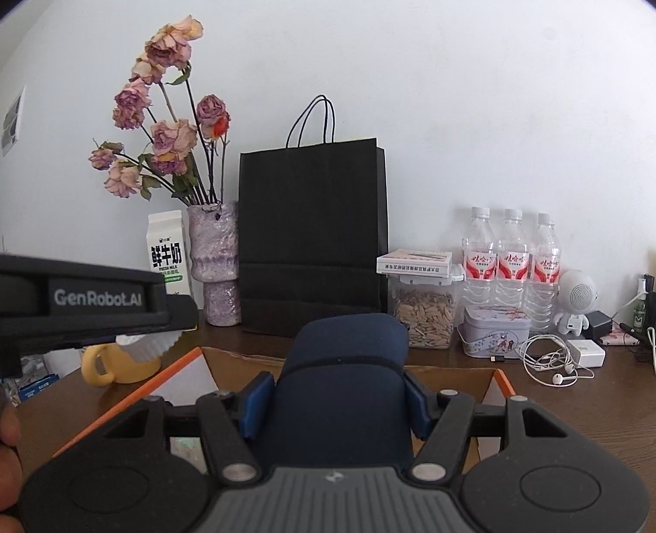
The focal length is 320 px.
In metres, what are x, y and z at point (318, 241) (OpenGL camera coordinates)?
(-0.015, 0.041, -0.515)

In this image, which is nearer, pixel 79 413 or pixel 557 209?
pixel 79 413

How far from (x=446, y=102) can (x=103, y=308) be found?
60.5 centimetres

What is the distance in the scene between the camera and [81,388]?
1.148 feet

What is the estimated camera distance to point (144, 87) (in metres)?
0.412

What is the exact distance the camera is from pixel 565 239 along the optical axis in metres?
0.483

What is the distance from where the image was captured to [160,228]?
54.7cm

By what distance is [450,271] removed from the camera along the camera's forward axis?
1.384 ft

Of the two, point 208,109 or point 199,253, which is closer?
point 208,109

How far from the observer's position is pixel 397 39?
1.662 feet

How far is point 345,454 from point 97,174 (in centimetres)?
109.5

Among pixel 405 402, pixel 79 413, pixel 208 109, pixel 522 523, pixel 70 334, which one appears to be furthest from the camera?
pixel 208 109

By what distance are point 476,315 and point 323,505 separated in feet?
1.536

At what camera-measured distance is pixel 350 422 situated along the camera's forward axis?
0.322ft

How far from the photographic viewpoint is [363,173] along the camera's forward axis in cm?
47.1

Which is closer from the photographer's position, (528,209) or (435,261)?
(435,261)

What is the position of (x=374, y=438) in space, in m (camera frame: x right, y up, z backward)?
(0.015, -0.055, -0.093)

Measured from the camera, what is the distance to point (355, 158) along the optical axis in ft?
1.552

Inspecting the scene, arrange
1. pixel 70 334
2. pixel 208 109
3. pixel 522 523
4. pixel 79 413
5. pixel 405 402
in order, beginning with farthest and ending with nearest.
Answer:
pixel 208 109 > pixel 79 413 > pixel 405 402 > pixel 70 334 > pixel 522 523

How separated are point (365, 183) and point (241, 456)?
1.482ft

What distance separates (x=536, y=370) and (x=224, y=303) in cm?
55.6

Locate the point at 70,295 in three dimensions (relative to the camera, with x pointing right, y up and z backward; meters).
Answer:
(-0.066, -0.005, -0.063)

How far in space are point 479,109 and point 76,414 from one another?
0.792 meters
